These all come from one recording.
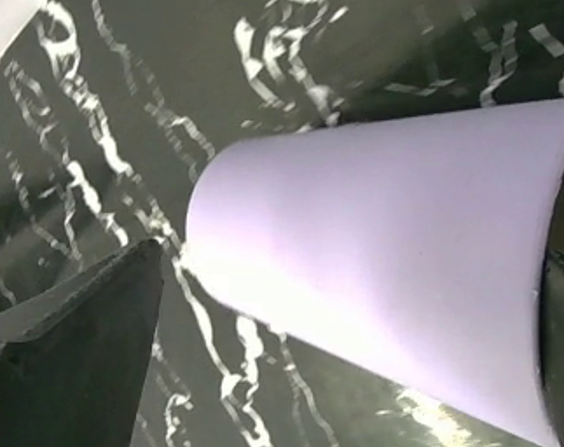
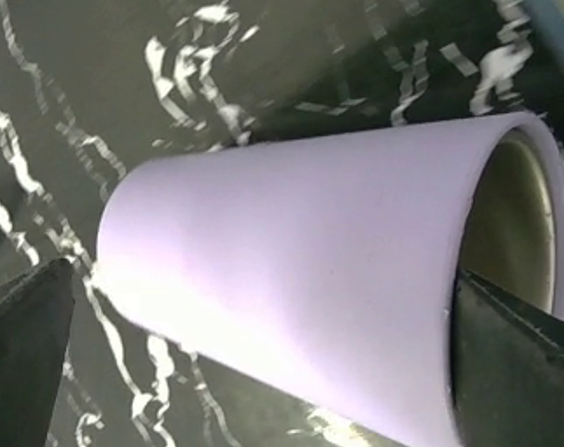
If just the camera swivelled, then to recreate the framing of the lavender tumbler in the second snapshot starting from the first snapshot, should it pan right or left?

Right.

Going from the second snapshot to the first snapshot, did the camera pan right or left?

Left.

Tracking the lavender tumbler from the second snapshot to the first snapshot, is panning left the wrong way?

Yes.

